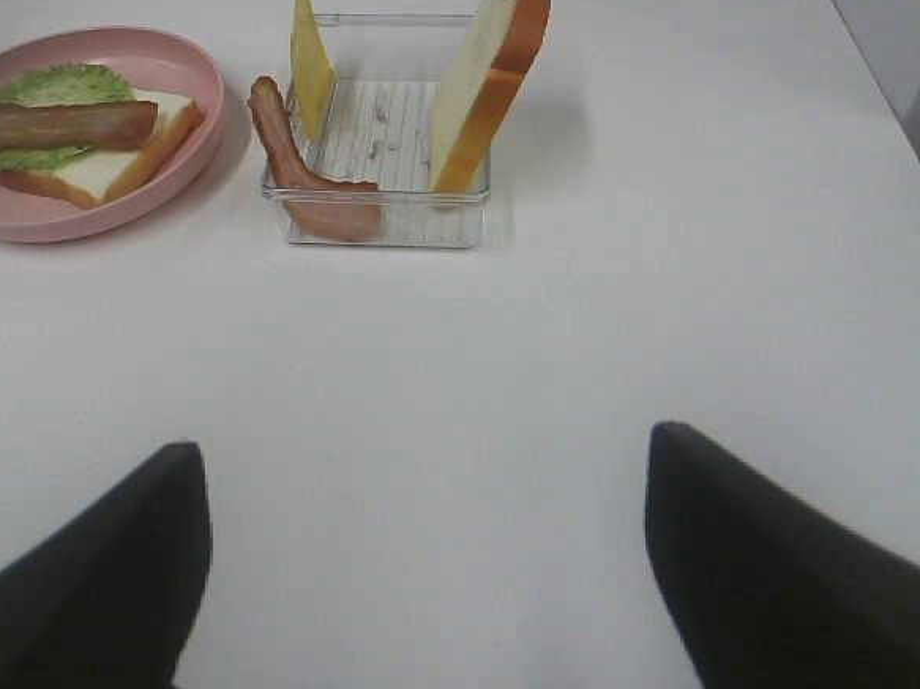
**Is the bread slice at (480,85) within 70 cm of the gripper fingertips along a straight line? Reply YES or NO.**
YES.

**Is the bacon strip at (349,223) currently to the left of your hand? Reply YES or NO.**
YES.

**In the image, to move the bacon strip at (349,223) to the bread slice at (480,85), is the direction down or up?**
Up.

